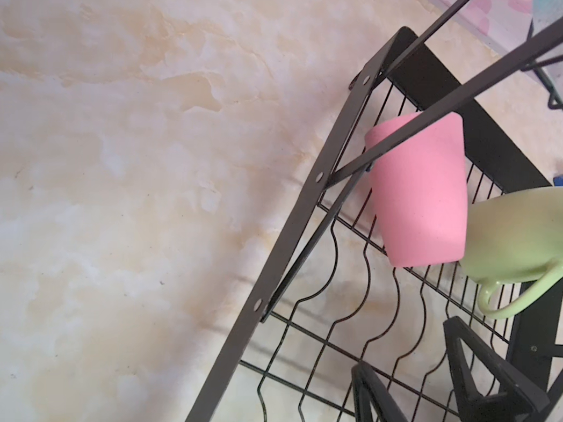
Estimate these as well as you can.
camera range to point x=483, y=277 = 32.0 cm
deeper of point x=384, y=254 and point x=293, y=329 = Point x=384, y=254
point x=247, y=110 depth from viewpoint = 31.8 cm
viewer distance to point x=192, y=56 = 31.1 cm
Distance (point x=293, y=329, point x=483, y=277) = 19.2 cm
